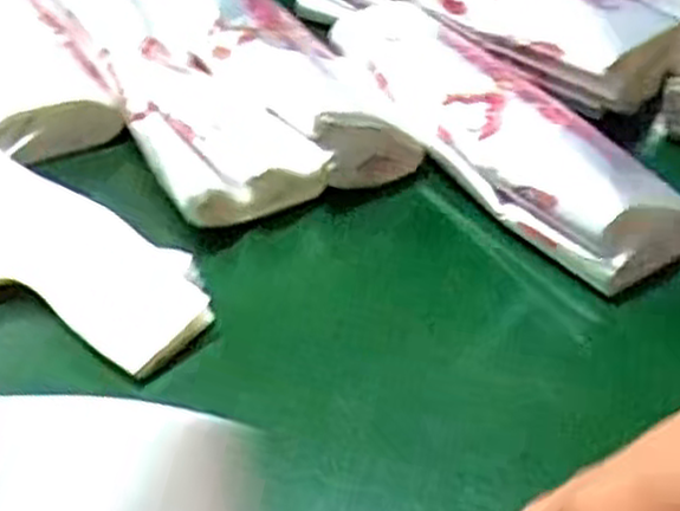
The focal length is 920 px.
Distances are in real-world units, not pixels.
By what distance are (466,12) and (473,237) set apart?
20.0 centimetres

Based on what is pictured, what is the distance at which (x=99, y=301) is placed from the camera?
50.0cm

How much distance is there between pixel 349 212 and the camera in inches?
22.78

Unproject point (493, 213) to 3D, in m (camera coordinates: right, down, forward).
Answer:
(0.094, -0.026, 0.558)

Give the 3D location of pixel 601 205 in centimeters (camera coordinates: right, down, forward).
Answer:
(14.2, -2.7, 49.8)

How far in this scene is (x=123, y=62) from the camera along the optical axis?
61.3cm

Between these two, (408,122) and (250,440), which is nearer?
(250,440)

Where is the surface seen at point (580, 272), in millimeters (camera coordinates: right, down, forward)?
(135, 10, 516)

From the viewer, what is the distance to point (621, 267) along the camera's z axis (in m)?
0.50

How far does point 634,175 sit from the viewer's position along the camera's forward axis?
534 millimetres

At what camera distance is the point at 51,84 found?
2.176 ft

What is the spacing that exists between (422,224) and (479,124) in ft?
0.24

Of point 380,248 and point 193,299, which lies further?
point 380,248

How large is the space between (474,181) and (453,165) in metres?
0.02

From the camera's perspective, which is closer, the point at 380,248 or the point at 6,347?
the point at 6,347

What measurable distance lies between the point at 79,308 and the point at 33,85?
0.24m

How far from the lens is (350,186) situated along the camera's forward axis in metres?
0.58

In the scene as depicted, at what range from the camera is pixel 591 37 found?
654 mm

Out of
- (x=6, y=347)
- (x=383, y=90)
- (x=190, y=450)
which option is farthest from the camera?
(x=383, y=90)

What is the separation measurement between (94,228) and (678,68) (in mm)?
395

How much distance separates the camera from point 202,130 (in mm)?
580

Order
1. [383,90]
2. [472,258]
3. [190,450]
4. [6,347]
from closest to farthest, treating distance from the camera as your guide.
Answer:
[190,450] → [6,347] → [472,258] → [383,90]

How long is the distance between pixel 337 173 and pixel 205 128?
0.293ft
